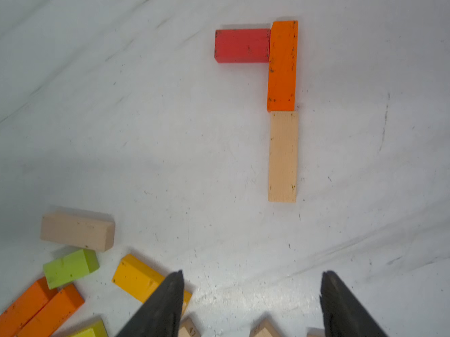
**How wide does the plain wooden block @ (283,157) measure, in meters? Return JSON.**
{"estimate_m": 0.030}

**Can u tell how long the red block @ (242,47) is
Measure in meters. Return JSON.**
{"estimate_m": 0.060}

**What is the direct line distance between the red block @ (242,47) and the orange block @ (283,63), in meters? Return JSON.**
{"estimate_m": 0.049}

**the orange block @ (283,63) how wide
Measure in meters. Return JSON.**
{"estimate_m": 0.029}

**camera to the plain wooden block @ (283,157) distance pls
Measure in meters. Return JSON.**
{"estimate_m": 0.237}

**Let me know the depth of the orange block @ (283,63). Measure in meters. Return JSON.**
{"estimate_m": 0.240}

